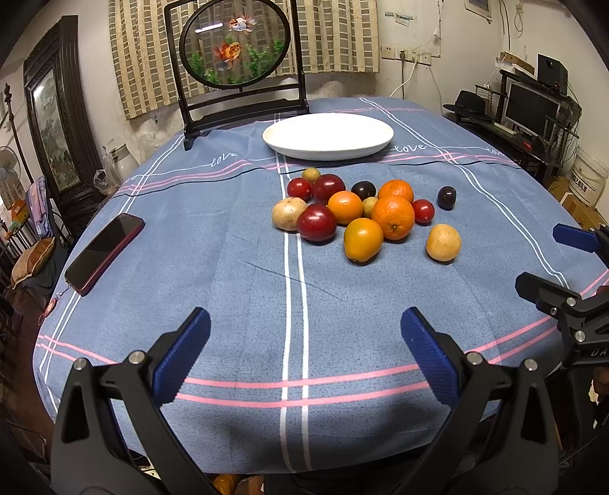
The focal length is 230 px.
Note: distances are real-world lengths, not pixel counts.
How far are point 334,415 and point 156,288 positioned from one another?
21.1cm

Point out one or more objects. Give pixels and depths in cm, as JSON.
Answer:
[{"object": "glossy white oval plate", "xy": [327, 150], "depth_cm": 33.2}]

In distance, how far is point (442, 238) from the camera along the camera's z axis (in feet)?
0.636

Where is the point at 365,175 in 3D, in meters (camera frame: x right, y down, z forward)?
(0.092, -0.100, 0.336)

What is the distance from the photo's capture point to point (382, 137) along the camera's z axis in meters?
0.414

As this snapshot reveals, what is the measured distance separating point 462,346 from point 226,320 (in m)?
0.193

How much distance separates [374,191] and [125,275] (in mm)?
336

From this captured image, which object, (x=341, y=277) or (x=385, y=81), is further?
(x=385, y=81)

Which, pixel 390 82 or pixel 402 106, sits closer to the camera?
pixel 402 106

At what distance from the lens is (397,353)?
14.2 cm

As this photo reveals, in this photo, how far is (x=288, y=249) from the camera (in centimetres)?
23.7

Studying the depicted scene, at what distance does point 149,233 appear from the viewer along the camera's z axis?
285 millimetres

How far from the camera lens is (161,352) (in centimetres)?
6.7

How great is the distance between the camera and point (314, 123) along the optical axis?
1.642ft

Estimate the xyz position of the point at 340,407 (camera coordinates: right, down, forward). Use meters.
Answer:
(0.022, 0.102, 0.116)

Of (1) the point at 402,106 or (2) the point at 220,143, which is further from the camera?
(1) the point at 402,106

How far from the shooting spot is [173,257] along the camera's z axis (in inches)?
9.64

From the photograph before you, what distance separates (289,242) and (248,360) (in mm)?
129
